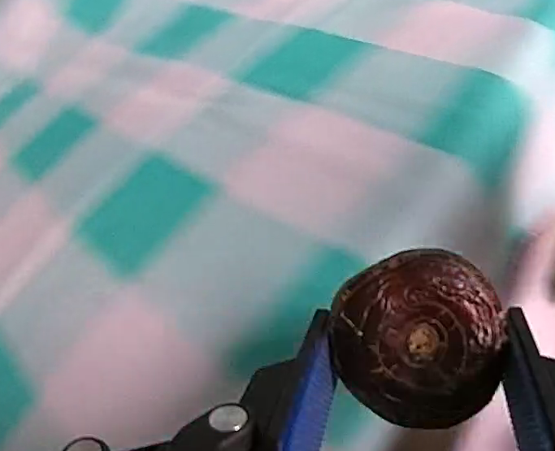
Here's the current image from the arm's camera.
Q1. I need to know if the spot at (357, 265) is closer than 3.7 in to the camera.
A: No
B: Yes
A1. A

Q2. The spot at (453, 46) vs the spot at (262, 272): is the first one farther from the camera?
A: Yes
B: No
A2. A

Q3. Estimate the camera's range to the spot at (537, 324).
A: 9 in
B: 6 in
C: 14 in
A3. C

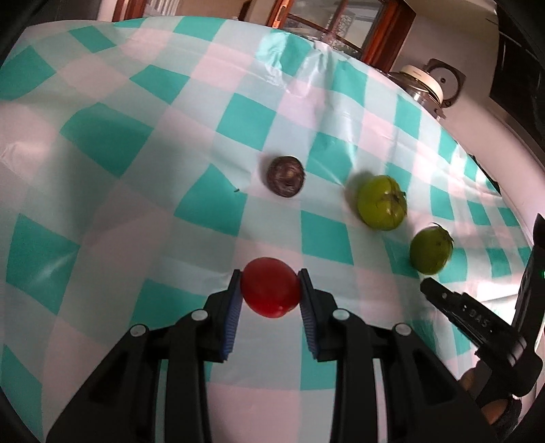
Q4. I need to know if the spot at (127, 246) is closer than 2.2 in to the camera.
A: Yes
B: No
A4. B

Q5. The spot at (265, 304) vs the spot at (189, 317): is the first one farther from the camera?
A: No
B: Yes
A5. B

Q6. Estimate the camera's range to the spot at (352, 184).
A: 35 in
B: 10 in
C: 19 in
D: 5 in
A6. B

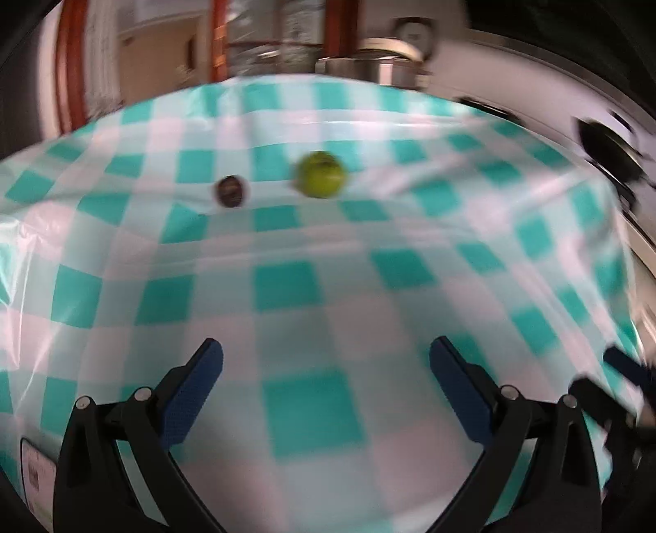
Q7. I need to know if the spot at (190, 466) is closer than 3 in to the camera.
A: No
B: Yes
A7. A

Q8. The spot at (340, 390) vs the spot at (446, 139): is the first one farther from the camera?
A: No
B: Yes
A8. A

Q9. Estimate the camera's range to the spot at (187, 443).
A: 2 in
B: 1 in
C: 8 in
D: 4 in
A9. D

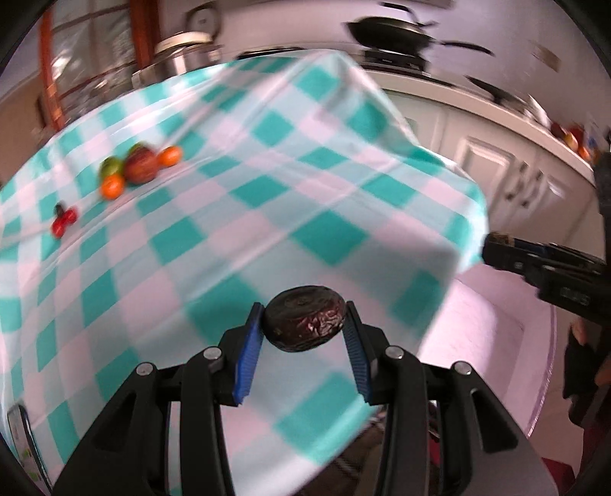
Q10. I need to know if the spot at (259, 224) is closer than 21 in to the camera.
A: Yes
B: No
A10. A

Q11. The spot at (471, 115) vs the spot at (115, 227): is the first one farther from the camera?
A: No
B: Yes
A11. B

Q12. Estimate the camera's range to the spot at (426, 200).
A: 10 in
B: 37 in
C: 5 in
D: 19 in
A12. A

